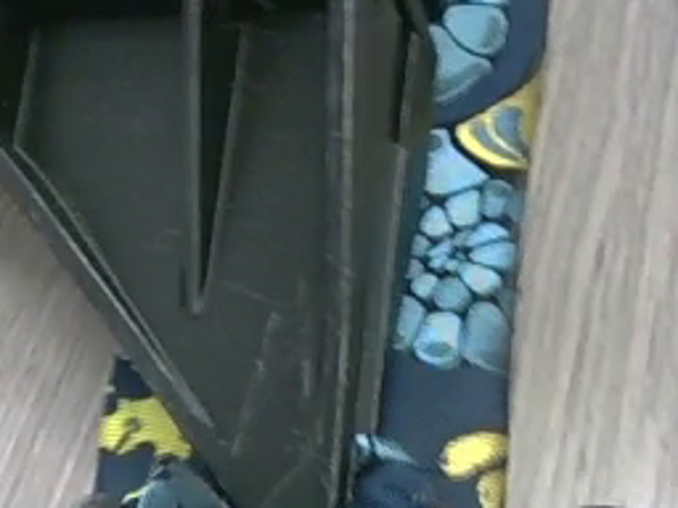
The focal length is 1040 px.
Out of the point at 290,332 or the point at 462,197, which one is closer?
the point at 290,332

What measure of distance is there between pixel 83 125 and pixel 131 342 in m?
0.04

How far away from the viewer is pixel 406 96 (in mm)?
156

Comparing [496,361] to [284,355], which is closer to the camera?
[284,355]

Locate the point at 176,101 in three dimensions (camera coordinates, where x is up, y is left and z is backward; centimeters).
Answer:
(2.1, 2.3, -15.0)

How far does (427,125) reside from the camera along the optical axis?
0.548ft

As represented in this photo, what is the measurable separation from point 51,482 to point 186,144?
2.60 inches

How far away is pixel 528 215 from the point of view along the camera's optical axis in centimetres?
18.8

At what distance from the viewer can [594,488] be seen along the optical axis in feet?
0.51

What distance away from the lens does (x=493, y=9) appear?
0.20m

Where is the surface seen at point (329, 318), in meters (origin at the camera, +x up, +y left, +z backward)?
(-0.008, 0.001, -0.133)

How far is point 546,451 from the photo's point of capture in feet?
0.52

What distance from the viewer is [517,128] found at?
0.602ft

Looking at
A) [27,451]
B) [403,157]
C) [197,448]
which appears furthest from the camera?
[27,451]

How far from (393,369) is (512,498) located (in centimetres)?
2.9

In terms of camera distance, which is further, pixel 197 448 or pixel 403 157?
pixel 403 157

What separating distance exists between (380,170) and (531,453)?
0.169ft

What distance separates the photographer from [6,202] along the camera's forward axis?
21.2 cm

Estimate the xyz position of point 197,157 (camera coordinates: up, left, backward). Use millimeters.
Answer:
(12, 19, -141)

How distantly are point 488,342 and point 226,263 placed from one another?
43mm

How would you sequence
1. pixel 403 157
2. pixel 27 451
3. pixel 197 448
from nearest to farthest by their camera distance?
pixel 197 448 → pixel 403 157 → pixel 27 451

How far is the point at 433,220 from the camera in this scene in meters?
0.17
